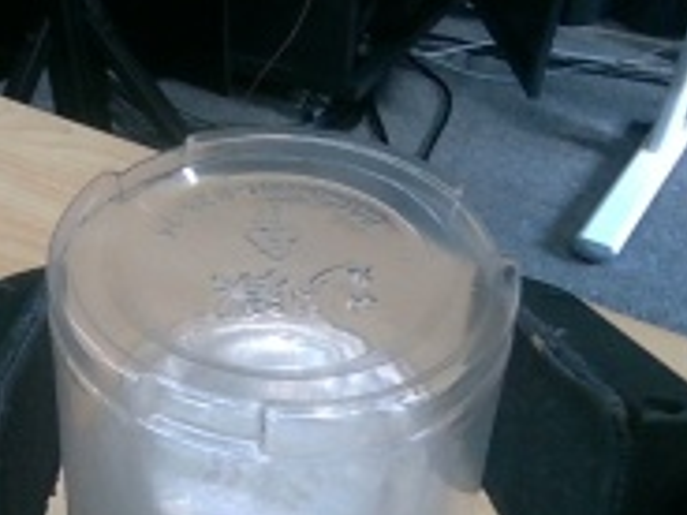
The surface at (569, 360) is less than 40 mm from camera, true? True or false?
False.
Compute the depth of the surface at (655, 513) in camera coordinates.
About 78 mm.
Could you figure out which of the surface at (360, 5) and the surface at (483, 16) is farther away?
The surface at (483, 16).
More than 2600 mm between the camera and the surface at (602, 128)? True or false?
False.
